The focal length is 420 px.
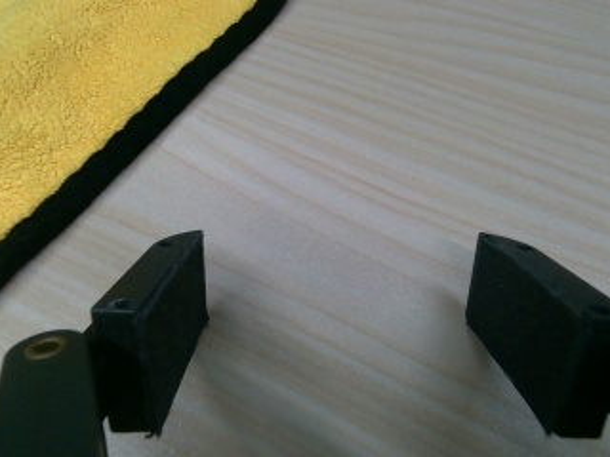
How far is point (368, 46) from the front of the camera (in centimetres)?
15.9

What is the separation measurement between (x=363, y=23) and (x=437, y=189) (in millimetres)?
83

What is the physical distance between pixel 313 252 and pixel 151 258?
48 mm

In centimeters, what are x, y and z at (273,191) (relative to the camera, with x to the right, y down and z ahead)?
(-0.9, -1.1, 12.4)

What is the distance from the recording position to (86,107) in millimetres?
136

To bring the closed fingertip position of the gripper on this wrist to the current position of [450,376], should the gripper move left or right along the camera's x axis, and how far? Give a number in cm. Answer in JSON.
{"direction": "right", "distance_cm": 2.8}

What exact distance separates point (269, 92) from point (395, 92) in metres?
0.044

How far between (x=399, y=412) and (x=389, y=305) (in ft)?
0.083

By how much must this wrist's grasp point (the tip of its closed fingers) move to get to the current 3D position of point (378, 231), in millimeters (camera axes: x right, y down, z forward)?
(14, -8, 5)

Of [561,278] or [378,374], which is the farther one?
[378,374]

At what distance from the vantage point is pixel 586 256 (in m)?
0.115

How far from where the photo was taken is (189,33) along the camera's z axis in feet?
0.516

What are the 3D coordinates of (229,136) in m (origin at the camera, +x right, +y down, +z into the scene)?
(-0.025, -0.030, 0.135)

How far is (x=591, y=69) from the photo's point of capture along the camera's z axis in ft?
0.505

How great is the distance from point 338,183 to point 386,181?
0.048ft

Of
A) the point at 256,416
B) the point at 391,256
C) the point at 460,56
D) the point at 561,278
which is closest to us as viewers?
the point at 561,278

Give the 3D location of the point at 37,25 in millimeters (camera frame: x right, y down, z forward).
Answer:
(-101, -77, 153)

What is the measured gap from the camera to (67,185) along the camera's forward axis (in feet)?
0.402

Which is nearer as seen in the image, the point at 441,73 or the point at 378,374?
the point at 378,374

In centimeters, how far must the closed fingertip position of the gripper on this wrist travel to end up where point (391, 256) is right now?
1.7

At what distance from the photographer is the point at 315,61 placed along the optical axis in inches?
6.05

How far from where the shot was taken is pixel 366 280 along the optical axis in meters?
0.110

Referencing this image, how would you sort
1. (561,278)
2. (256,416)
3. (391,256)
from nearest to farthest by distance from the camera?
(561,278) → (256,416) → (391,256)

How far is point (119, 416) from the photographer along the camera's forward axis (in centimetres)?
6.5

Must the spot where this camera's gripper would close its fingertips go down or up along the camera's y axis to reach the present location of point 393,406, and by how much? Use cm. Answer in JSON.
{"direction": "down", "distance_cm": 3.2}
